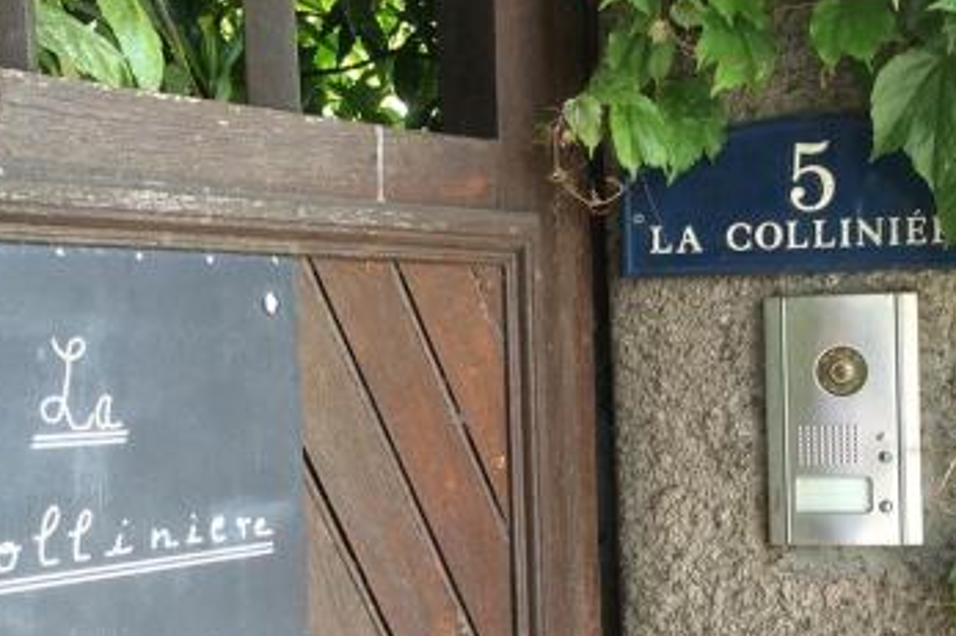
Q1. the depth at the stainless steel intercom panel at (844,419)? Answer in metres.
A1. 1.80

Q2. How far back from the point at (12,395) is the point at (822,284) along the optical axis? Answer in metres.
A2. 0.42

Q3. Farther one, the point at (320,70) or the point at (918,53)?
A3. point at (320,70)

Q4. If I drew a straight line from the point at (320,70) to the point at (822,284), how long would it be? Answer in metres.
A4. 0.56

